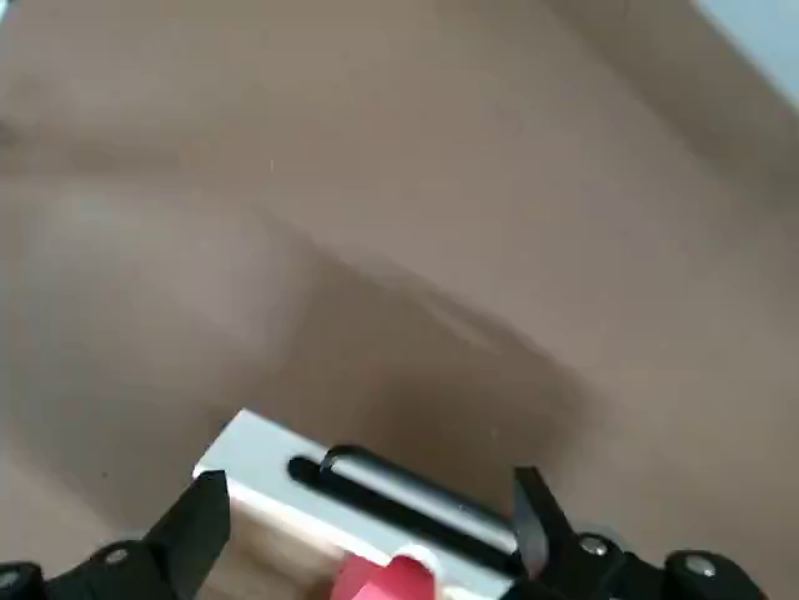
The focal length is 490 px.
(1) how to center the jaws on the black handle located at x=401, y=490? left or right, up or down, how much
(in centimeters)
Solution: 0.8 cm right and 10.1 cm down.
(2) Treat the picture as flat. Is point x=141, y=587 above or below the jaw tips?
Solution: Below.
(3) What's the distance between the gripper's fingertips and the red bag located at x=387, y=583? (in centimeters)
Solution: 21.1 cm.
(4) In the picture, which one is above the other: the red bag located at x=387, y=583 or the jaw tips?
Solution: The jaw tips.
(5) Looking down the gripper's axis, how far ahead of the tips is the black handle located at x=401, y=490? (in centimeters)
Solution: 17.8 cm.
